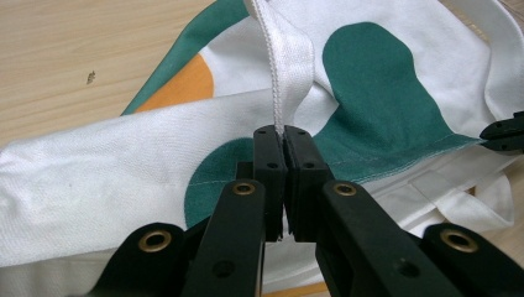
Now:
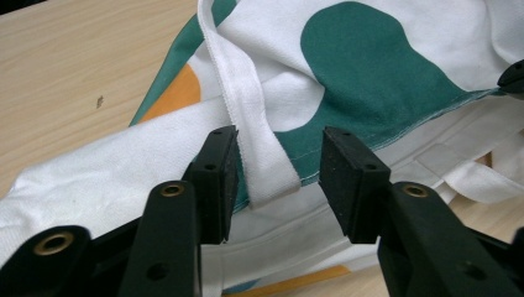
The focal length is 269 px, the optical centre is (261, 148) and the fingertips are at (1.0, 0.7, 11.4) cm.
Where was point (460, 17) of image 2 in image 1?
[463, 57]
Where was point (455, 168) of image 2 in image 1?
[445, 196]
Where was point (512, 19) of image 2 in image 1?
[508, 74]
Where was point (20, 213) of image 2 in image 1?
[5, 192]
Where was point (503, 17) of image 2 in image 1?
[501, 70]
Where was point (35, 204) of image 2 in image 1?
[23, 184]
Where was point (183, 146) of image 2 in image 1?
[198, 140]
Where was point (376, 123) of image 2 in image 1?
[376, 146]
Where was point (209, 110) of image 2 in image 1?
[228, 107]
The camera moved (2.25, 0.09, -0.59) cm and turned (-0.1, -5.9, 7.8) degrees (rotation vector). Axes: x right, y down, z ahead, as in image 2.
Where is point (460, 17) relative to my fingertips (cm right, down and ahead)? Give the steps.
Match in image 1: (463, 57)
Lens distortion: small
Without the rotation = (463, 57) rotated by (0.1, 5.9, -7.8) degrees = (494, 18)
Shift in x = 494 - 460 = 34 px
Pixels from centre = 494 - 261 = 233 px
Depth = (focal length × move right - pixels from centre × move ahead) / shift = (269 × 2.25 - 233 × (-0.59)) / 34 = (605.25 - (-137.47)) / 34 = 742.72 / 34 = 21.8 cm
Right of the camera ≈ 16.3 cm
Down from the camera ≈ -10.7 cm
Offset = (right, down, depth) - fingertips = (16.3, -10.7, 21.8) - (1.0, 0.7, 11.4) = (15.3, -11.4, 10.4) cm
Is that point where the fingertips would close? no
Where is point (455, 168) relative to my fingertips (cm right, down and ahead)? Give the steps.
Match in image 1: (445, 196)
Lens distortion: small
Without the rotation = (445, 196) rotated by (0.1, 5.9, -7.8) degrees = (494, 170)
Shift in x = 494 - 455 = 39 px
Pixels from centre = 494 - 261 = 233 px
Depth = (focal length × move right - pixels from centre × move ahead) / shift = (269 × 2.25 - 233 × (-0.59)) / 39 = (605.25 - (-137.47)) / 39 = 742.72 / 39 = 19.0 cm
Right of the camera = (x - centre x) × depth / focal length = (455 - 261) × 19.0 / 269 = 13.7 cm
Down from the camera = (y - centre y) × depth / focal length = (168 - 148) × 19.0 / 269 = 1.4 cm
Offset = (right, down, depth) - fingertips = (13.7, 1.4, 19.0) - (1.0, 0.7, 11.4) = (12.7, 0.7, 7.6) cm
Is that point where the fingertips would close? no
